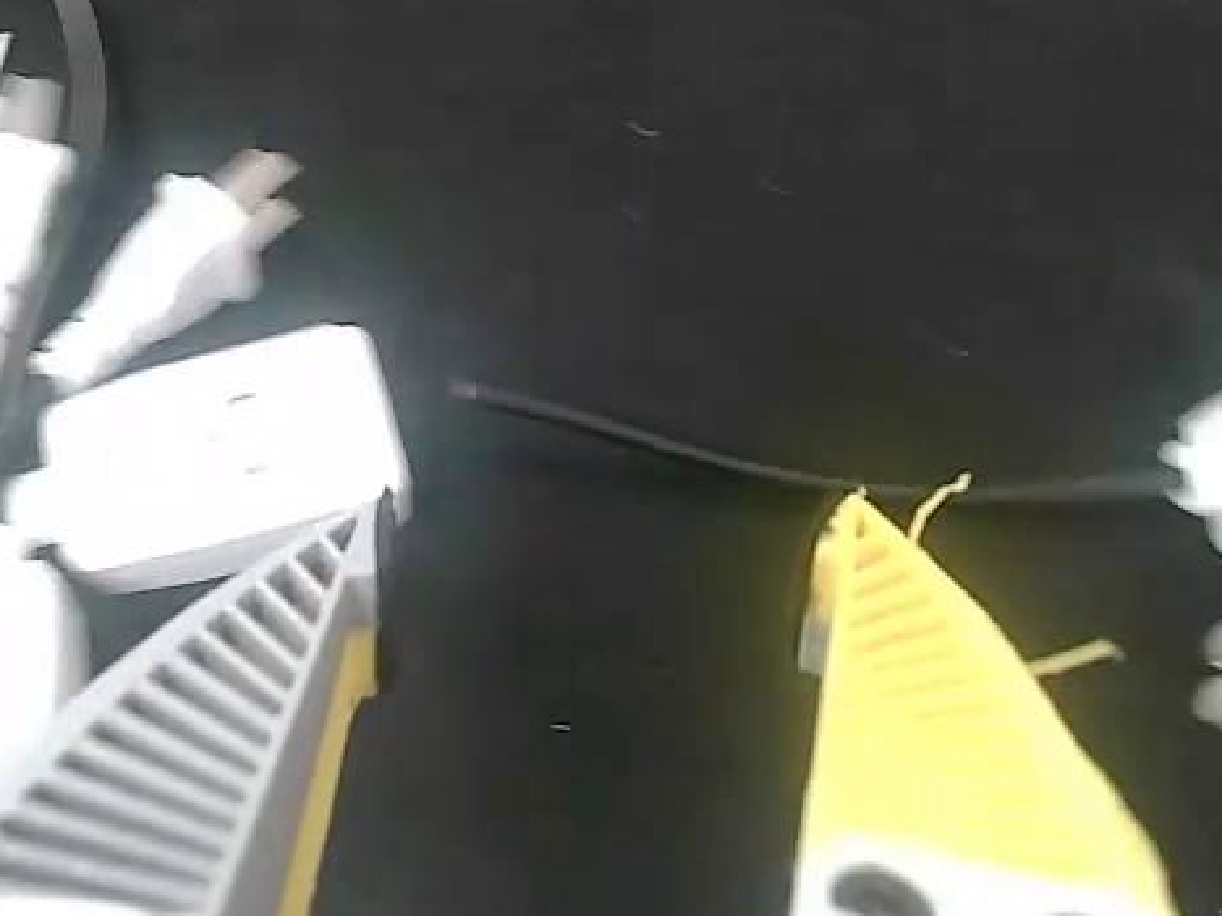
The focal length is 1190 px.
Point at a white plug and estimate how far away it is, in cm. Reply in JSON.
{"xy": [189, 260], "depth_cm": 19.5}
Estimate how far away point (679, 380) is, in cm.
21.7
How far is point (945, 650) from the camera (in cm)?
10.1
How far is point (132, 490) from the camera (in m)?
0.173
